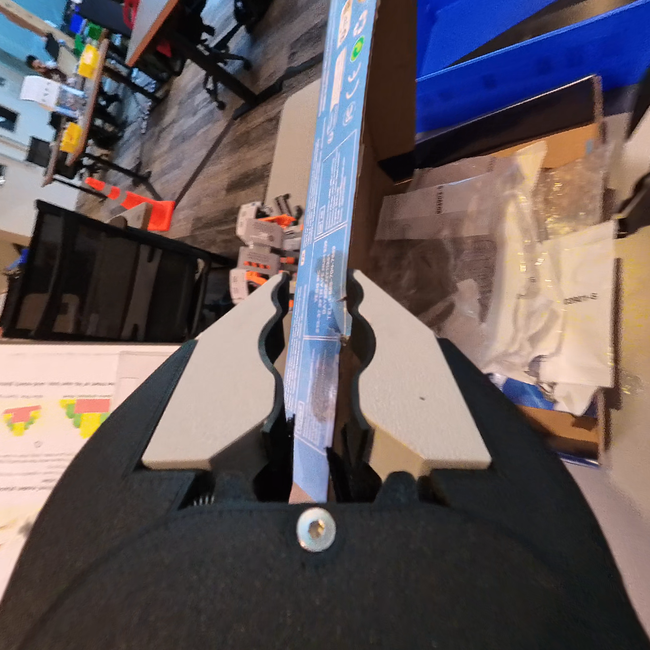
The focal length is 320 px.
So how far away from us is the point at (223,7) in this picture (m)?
2.919 metres

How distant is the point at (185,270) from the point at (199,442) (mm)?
1529 millimetres

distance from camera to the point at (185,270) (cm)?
143.7 centimetres

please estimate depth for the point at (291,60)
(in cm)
202.3 centimetres

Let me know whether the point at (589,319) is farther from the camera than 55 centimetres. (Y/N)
N

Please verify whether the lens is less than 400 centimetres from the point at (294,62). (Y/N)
Y

